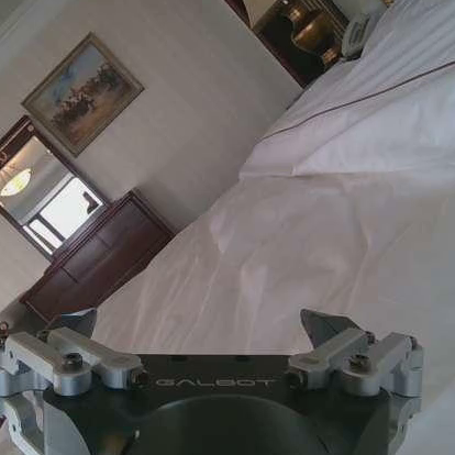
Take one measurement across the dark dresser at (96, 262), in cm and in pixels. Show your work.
True span: about 114.7 cm
Opposite edges: (38, 313), (154, 213)
Apparent span = sqrt((154 - 38)^2 + (313 - 213)^2) = 153 px
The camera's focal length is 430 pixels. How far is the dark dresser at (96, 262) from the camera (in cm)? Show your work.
Distance = focal length * true span / apparent span = 430 * 114.7 / 153 = 322.4 cm
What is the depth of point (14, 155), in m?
3.50
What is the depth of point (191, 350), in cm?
65.0
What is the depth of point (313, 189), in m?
0.85
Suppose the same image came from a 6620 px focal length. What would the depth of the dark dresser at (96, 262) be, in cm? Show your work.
Distance = focal length * true span / apparent span = 6620 * 114.7 / 153 = 4962.8 cm
